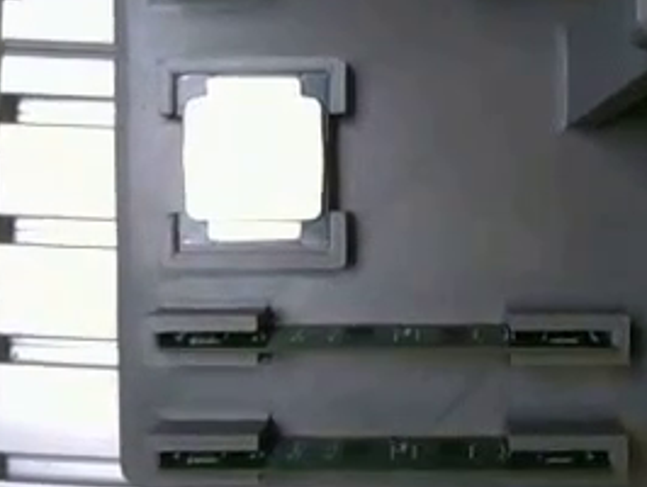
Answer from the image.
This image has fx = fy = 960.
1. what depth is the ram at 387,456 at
Approximately 0.297 m.
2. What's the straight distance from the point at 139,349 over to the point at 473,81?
Roughly 0.137 m in a straight line.
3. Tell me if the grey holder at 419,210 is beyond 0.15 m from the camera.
Yes.
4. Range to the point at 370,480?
I'd estimate 0.300 m.
